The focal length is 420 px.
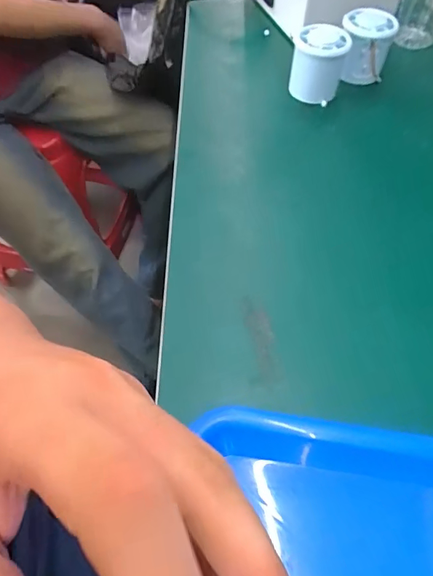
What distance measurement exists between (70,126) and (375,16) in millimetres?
574

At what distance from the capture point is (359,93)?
46.5 centimetres

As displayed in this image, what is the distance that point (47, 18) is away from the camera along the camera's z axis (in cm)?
69.3

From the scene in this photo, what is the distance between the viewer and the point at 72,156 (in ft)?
2.79

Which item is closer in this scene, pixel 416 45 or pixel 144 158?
pixel 416 45

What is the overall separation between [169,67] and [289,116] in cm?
36.9

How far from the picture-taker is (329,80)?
1.459ft

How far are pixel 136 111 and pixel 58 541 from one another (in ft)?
2.59

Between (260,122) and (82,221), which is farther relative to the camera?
(82,221)

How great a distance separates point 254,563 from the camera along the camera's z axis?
0.11 meters

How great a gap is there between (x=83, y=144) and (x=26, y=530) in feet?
2.66

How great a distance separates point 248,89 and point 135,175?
0.44 m

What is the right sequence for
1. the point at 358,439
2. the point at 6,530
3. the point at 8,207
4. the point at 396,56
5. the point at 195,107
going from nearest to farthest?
the point at 6,530
the point at 358,439
the point at 195,107
the point at 396,56
the point at 8,207

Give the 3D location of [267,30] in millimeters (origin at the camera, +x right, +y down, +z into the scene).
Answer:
(66, -334, 541)

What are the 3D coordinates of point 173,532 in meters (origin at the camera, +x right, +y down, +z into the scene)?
(-0.009, 0.051, 0.087)

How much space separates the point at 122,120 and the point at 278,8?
1.229 ft

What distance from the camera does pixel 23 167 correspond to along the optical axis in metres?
0.75

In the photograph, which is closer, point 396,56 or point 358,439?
point 358,439

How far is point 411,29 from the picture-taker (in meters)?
0.54

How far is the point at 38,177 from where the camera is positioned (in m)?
0.76

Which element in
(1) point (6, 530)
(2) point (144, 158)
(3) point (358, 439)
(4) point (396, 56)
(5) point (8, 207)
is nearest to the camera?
(1) point (6, 530)

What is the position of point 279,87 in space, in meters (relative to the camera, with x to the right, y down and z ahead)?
(0.072, -0.231, 0.480)

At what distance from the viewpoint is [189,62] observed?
50.9 centimetres
